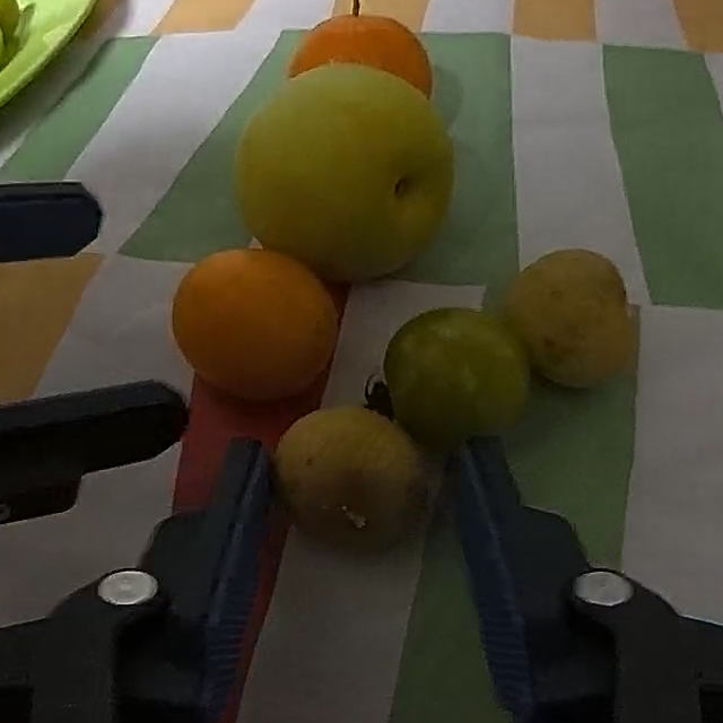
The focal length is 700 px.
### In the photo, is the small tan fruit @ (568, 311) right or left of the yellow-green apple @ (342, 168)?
right

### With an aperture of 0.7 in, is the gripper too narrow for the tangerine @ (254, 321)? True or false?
true

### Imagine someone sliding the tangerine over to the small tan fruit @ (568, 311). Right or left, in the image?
right

